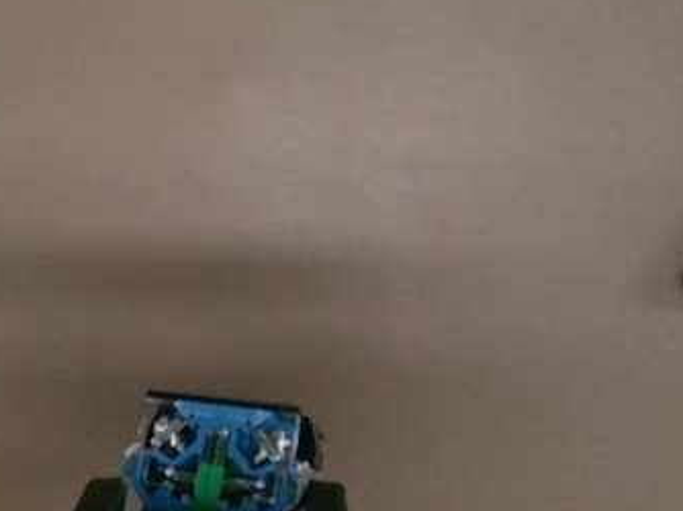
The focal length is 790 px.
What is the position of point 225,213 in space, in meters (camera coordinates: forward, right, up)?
(0.437, -0.065, 0.023)

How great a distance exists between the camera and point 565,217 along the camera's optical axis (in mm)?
448

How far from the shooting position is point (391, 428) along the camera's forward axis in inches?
17.83

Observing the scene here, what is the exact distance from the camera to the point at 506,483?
45.9 cm

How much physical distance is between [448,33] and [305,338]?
0.185 m

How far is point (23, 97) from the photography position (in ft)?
1.392

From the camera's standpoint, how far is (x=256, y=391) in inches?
17.58

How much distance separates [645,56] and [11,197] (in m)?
0.358

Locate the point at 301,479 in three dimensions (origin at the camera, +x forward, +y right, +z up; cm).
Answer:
(15.7, -0.8, -4.4)

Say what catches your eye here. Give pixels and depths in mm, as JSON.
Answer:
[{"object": "button", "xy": [215, 477], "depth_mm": 154}]

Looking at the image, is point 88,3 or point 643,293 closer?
point 88,3

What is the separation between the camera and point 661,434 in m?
0.462

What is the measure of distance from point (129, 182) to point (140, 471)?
29.7 cm

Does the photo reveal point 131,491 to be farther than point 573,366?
No

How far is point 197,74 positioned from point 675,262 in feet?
0.932

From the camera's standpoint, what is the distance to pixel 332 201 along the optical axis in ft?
1.443

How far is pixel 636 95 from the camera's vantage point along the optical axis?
0.444 metres

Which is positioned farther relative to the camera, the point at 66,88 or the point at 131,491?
the point at 66,88
